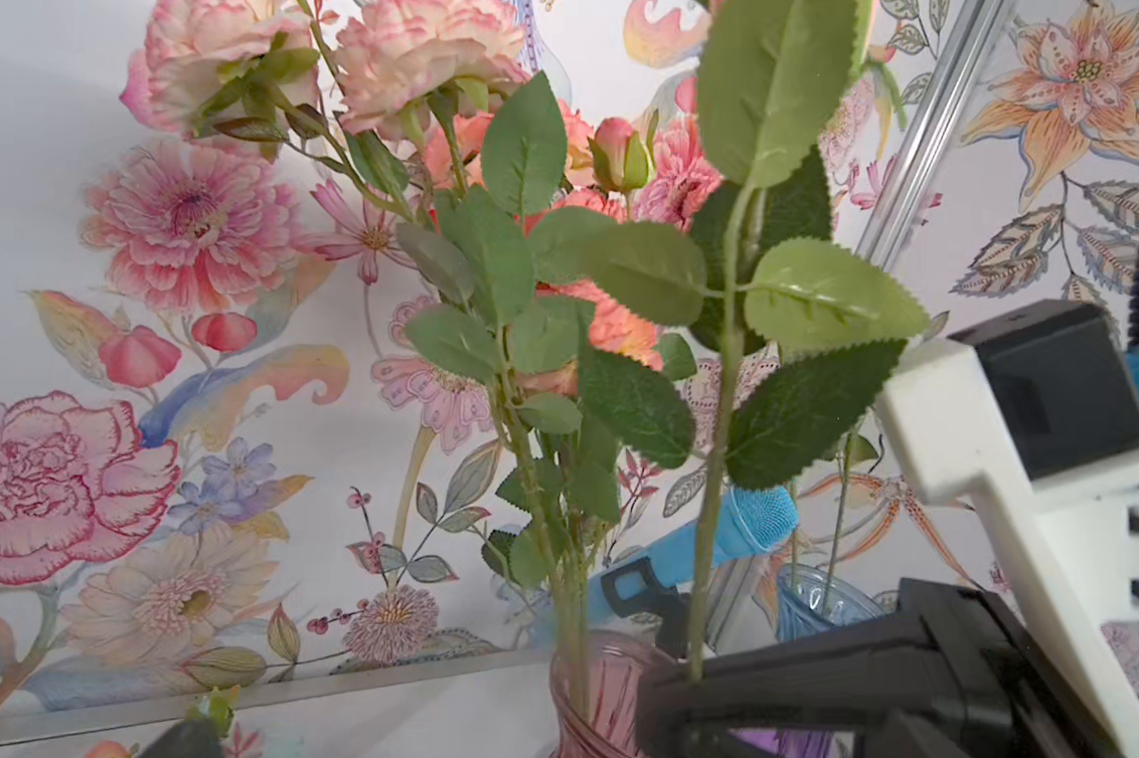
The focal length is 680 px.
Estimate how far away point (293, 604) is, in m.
0.568
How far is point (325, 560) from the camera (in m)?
0.569
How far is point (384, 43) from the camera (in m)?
0.234
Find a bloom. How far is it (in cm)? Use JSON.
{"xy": [28, 487], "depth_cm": 42.9}
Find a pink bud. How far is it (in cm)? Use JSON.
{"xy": [135, 357], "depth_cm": 43.6}
